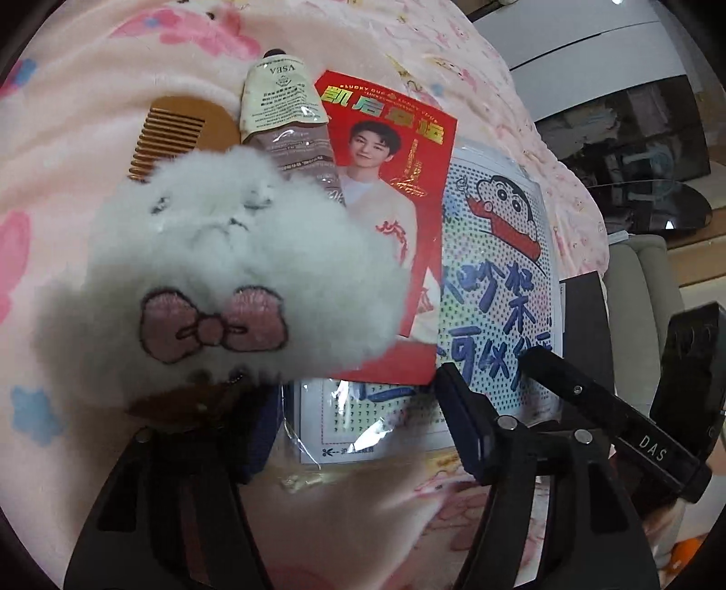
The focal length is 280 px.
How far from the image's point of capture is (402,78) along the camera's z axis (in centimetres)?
17.2

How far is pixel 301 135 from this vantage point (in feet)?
0.321

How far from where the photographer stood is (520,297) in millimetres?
148

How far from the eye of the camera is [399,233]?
0.397ft

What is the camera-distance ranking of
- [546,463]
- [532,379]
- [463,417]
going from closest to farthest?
1. [546,463]
2. [463,417]
3. [532,379]

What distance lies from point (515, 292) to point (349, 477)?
0.434 ft

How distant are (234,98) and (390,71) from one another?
5.10 inches

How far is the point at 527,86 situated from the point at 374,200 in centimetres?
184.0

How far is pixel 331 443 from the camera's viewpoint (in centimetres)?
9.2

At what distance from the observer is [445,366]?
0.108 m

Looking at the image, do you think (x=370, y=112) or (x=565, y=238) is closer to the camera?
(x=370, y=112)

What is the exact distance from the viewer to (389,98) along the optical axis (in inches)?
5.26

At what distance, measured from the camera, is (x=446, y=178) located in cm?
13.6

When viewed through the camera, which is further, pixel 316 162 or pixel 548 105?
pixel 548 105

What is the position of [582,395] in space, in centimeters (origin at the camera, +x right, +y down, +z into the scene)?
(11.9, 5.4, 10.7)

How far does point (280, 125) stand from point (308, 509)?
14.8 centimetres

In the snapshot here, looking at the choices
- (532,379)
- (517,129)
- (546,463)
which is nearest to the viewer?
(546,463)

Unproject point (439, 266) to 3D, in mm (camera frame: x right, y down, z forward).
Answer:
(37, -14, 127)

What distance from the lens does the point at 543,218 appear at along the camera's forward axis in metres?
0.175

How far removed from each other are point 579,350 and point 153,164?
37.5 centimetres

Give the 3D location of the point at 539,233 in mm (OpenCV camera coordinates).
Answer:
(130, -45, 169)

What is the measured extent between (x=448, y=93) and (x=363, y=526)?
0.374 m
